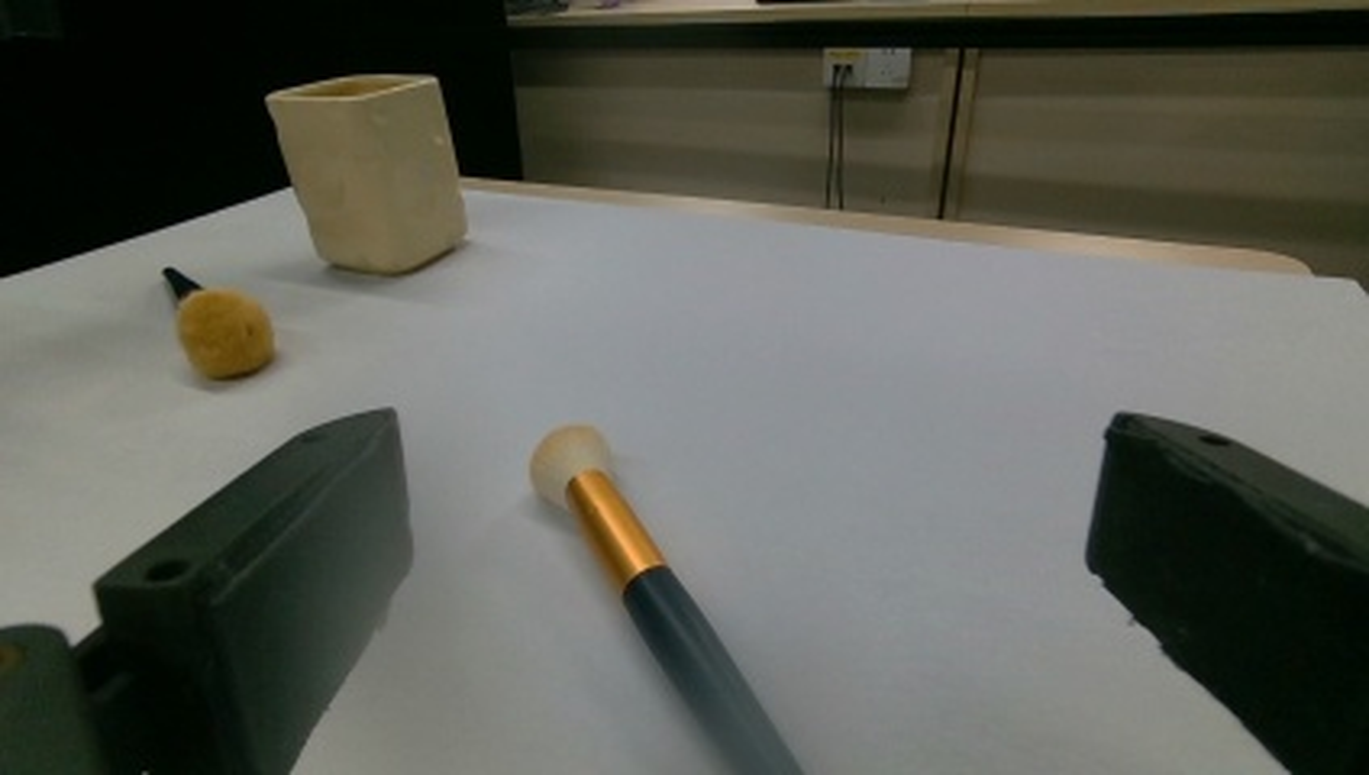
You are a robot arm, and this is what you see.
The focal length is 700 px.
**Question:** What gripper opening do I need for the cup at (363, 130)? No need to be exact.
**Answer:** 10 centimetres

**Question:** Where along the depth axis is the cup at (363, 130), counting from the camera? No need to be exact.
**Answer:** 40 centimetres

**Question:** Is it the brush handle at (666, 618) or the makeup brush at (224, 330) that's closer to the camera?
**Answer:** the brush handle

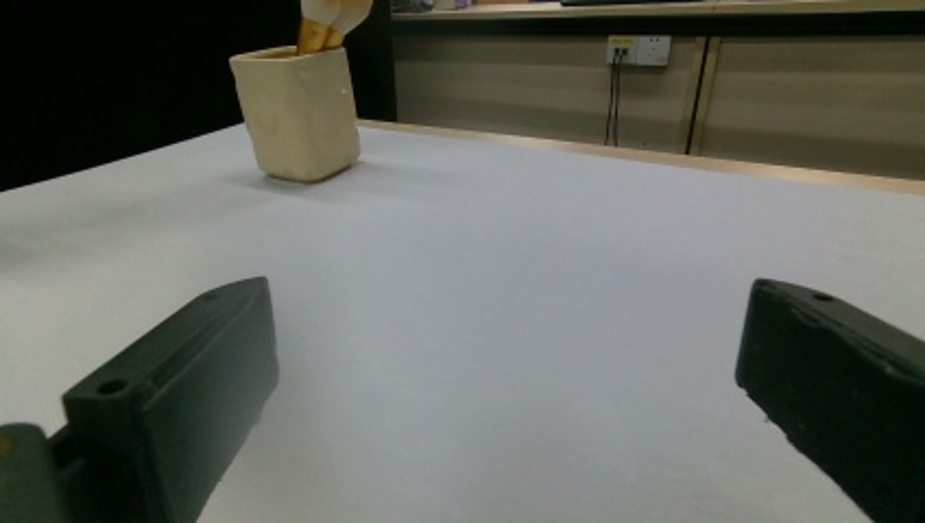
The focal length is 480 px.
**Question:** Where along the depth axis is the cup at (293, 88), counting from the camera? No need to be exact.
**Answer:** 39 centimetres

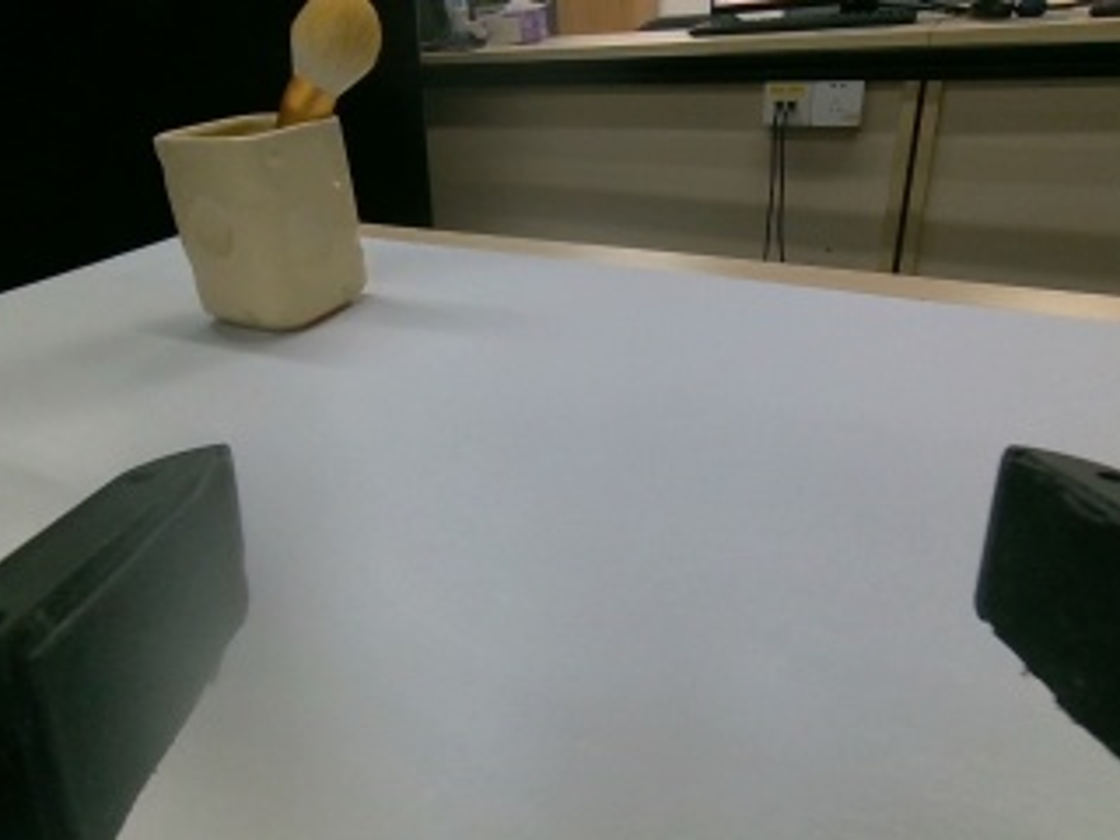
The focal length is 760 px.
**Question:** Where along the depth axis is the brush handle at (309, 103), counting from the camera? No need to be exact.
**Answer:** 42 centimetres

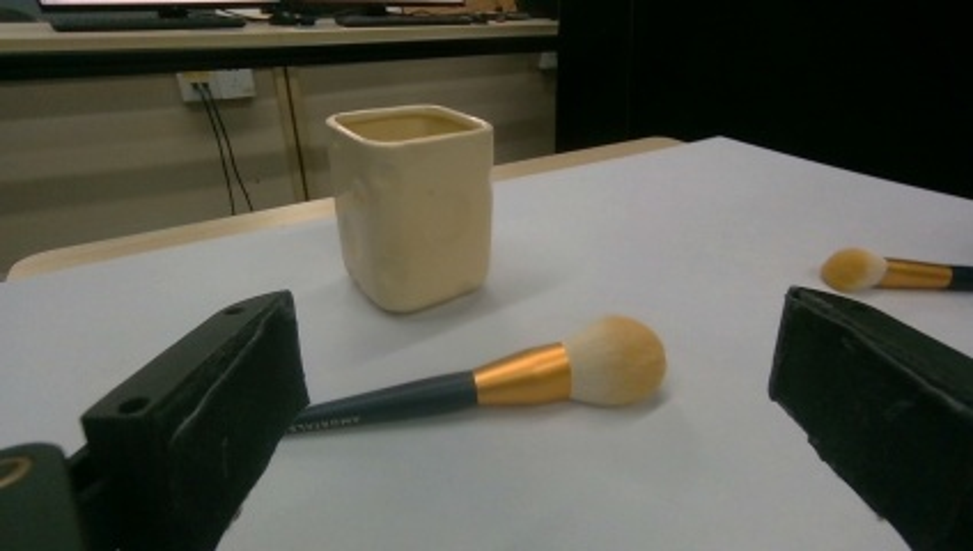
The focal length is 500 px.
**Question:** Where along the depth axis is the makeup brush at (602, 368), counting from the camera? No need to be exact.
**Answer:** 24 centimetres

